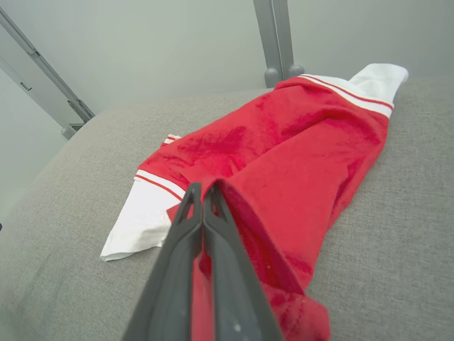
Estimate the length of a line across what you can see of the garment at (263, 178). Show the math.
True size ≈ 23.0 cm
Edges: (161, 147), (348, 204)
Apparent size = √((348 - 161)² + (204 - 147)²) = 195 px
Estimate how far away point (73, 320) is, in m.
0.26
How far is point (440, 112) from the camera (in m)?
0.23
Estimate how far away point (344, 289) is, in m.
0.17
